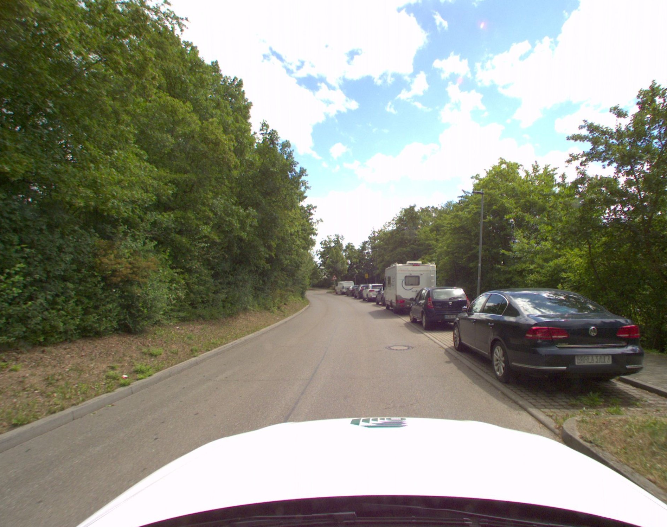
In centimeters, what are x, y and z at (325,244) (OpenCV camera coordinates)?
(-129, -405, 7675)

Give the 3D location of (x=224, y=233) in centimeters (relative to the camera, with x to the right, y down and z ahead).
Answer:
(-357, -94, 1214)

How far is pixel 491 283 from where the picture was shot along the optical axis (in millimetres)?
18231

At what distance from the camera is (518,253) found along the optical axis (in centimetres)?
1491

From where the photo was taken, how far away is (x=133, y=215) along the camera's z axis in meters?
8.33

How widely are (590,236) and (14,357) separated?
11716mm

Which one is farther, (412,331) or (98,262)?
(412,331)

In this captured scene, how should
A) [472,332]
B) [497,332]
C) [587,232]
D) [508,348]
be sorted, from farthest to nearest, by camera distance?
[587,232] > [472,332] > [497,332] > [508,348]

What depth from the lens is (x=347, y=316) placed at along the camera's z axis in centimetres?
1865

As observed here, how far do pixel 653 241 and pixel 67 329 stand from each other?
1288cm

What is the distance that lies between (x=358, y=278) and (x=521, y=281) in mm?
63718

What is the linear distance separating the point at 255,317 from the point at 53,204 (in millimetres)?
9119

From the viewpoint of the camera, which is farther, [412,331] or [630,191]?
[412,331]

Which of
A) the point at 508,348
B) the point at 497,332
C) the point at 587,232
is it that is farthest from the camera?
the point at 587,232

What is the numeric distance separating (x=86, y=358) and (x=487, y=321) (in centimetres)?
683

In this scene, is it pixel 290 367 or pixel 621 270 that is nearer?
pixel 290 367

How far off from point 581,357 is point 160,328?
29.4 feet

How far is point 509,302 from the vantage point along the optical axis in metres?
5.10

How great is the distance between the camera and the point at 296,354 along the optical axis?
806 centimetres

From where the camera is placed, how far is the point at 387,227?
55950 millimetres

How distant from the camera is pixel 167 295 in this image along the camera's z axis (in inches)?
363

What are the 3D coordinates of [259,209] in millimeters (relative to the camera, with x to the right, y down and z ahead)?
(-2538, -1869, 12825)

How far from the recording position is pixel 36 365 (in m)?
5.45
